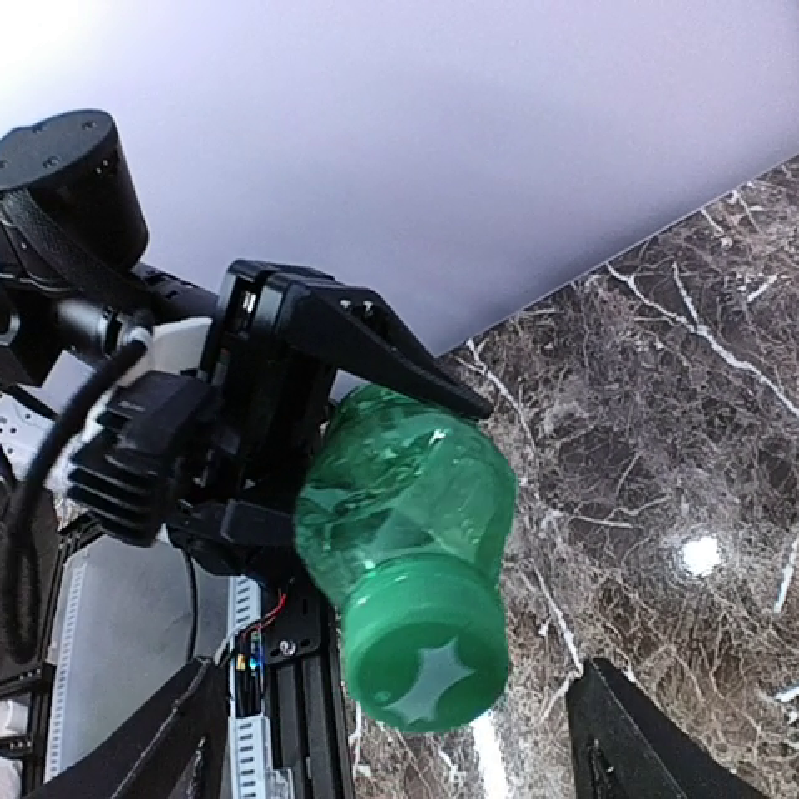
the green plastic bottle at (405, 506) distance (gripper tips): 43 mm
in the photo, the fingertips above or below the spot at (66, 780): above
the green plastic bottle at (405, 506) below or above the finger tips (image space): above
